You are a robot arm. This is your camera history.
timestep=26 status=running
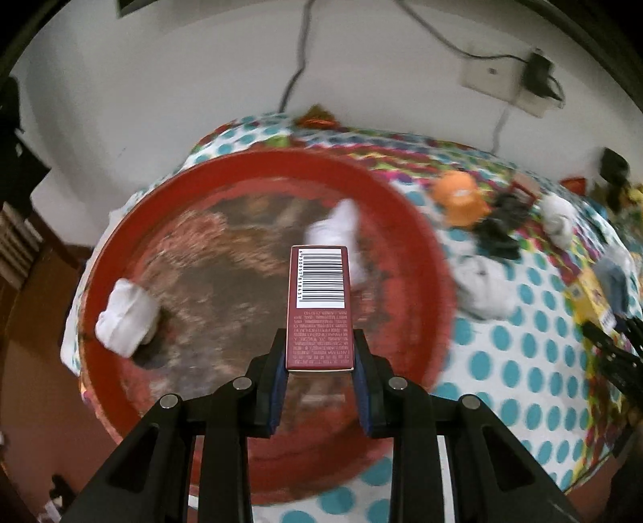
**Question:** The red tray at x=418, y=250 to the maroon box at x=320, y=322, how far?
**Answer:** That's roughly 12.8 centimetres.

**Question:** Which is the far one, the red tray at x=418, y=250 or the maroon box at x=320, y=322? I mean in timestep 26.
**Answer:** The red tray, I'd say.

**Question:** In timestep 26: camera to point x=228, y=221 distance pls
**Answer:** Somewhere near 24.5 centimetres.

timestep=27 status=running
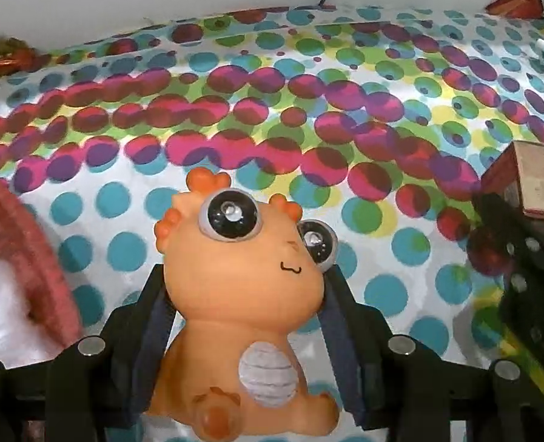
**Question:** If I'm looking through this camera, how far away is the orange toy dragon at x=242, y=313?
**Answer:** Around 9.4 centimetres.

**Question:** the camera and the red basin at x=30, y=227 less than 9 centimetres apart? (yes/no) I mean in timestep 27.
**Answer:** No.

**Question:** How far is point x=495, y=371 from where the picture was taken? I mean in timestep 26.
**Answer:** 15.4 centimetres or so.

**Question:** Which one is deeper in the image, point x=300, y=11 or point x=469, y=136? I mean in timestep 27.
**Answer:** Point x=300, y=11 lies farther out.

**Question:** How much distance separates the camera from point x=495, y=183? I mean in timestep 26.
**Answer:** Close to 28.8 centimetres.

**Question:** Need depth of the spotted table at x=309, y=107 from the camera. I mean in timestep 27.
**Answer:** Looks like 25.1 centimetres.

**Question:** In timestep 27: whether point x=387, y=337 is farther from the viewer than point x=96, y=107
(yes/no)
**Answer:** No.

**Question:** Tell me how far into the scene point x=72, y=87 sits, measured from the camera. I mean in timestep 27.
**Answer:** Its depth is about 26.3 centimetres.

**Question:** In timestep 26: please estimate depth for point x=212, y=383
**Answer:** It's roughly 15.8 centimetres from the lens.

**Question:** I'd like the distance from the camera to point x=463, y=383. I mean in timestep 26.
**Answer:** Roughly 15.3 centimetres from the viewpoint.

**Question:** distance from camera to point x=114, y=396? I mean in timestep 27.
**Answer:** Point x=114, y=396 sits about 6.9 centimetres away.

